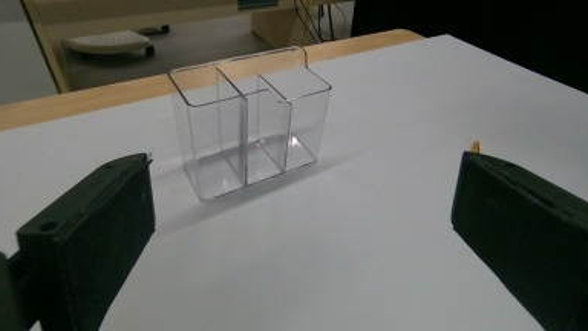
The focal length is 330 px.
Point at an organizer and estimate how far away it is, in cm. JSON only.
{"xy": [250, 100], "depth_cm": 24.9}
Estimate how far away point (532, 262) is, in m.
0.069
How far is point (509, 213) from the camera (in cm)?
7.4
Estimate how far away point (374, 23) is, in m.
1.486
